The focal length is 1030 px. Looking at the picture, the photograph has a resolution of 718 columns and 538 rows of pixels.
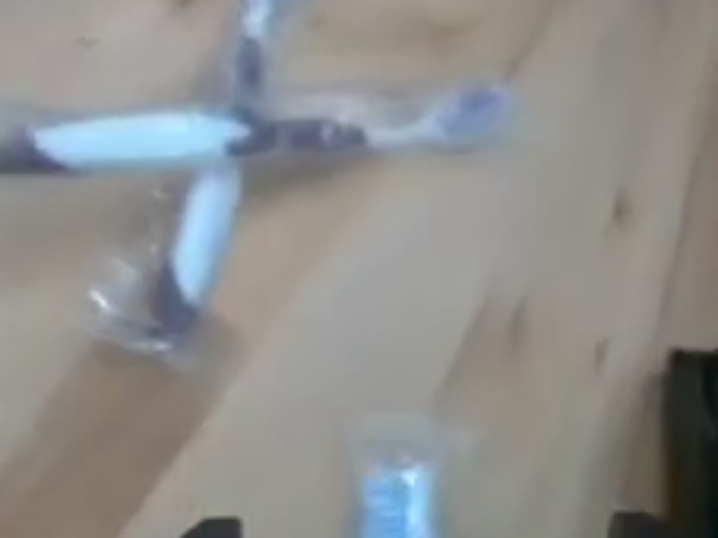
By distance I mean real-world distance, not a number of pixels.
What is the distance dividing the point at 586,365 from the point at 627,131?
137 millimetres

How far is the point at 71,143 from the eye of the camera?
0.220 m

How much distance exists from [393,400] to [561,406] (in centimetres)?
5.2

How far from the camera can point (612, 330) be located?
0.303 m

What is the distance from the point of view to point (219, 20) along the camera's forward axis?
0.322 m

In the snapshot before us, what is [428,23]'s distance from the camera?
14.97 inches

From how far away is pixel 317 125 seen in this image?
290mm

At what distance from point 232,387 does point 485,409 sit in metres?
0.068

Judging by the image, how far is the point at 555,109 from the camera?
1.249ft

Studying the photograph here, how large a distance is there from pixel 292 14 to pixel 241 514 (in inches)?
7.52

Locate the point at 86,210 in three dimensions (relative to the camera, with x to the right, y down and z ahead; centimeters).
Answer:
(-6.4, -1.3, 24.3)

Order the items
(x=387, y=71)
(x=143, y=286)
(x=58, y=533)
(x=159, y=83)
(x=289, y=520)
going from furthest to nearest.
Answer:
(x=387, y=71) > (x=159, y=83) > (x=143, y=286) > (x=289, y=520) > (x=58, y=533)

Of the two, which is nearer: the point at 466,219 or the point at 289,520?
the point at 289,520

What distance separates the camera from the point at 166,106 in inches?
11.12

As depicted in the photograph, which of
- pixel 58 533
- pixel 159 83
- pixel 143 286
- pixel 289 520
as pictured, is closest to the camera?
pixel 58 533

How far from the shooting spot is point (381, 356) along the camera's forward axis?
0.830ft

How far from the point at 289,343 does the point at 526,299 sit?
84 mm

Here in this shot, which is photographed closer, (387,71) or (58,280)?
(58,280)

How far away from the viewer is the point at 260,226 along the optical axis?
0.267 metres

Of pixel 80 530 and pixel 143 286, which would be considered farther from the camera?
pixel 143 286

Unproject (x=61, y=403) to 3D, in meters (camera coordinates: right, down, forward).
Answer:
(-0.060, 0.027, 0.204)

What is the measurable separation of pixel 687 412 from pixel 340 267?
10.4cm

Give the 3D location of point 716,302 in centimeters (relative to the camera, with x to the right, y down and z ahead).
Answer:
(11.8, 1.1, 34.0)
